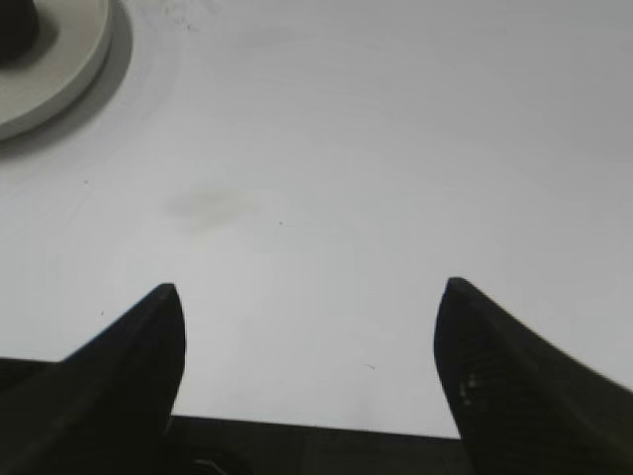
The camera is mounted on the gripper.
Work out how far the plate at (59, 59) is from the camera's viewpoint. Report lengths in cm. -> Looks like 38.4 cm.
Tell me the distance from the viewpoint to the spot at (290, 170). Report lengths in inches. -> Close to 13.9 in.
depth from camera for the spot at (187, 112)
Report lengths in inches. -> The camera is 14.8 in from the spot at (187, 112).
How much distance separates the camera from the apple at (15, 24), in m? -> Depth: 0.385 m.
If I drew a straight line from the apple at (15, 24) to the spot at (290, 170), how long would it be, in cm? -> They're about 25.0 cm apart.
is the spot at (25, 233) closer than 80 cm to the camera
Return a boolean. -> True
